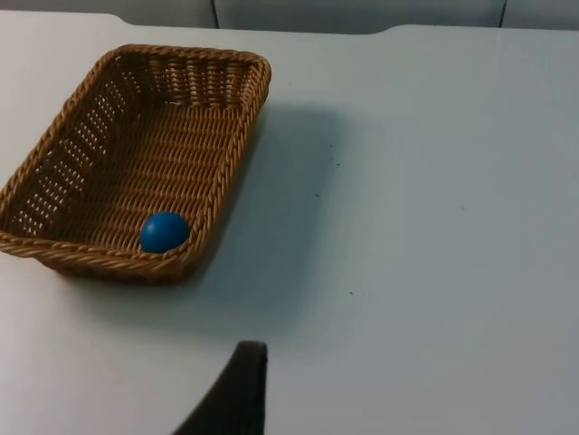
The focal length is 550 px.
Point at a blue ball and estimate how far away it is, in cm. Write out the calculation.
Location: (164, 231)
Endpoints: (138, 239), (188, 224)
Span in pixels = √((188 − 138)² + (239 − 224)²) = 52 px
Real span ≈ 4.2 cm
Distance from the camera = focal length × real span ÷ span in pixels = 550 × 4.2 ÷ 52 = 44.4 cm
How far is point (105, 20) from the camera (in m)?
0.774
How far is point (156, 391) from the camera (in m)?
0.415
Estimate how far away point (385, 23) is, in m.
0.769
